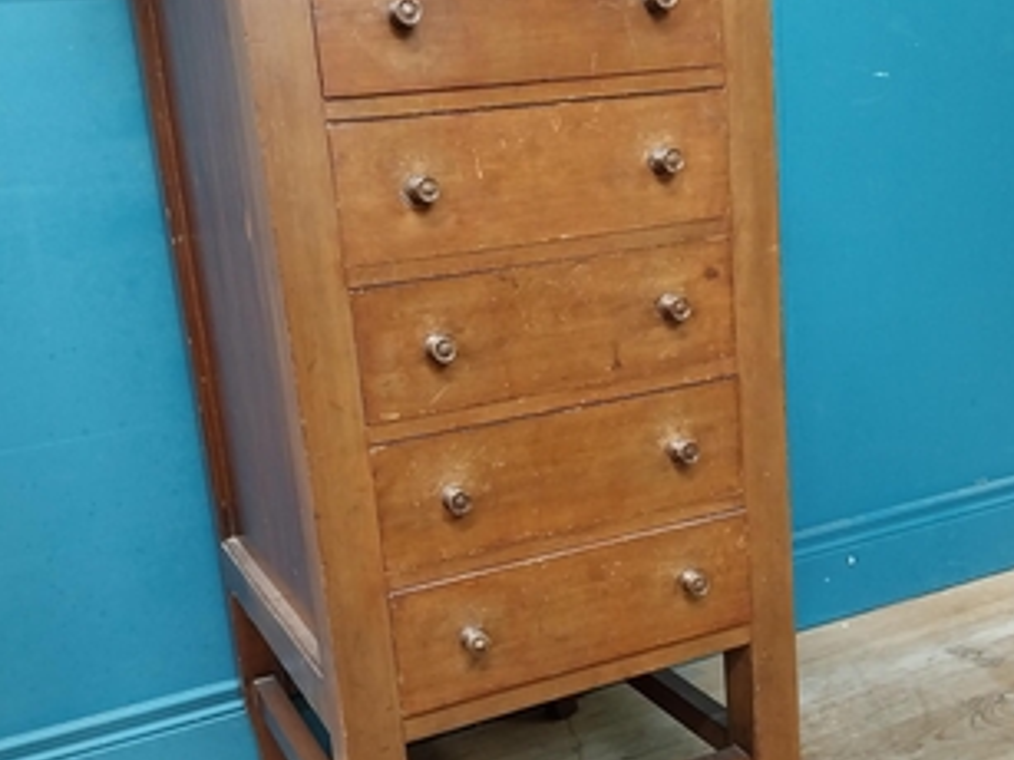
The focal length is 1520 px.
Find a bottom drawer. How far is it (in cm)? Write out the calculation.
Position in the image: (569, 612)
Edges: (398, 659), (744, 563)
Span in pixels = √((744 - 398)² + (659 - 563)²) = 359 px
Physical span ≈ 34.0 cm
Distance = focal length × physical span / span in pixels = 1520 × 34.0 / 359 = 144.0 cm
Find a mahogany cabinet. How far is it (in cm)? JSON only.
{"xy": [467, 232], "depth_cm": 132.7}
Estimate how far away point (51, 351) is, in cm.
175.2
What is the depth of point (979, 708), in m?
1.986
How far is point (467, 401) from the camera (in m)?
1.360
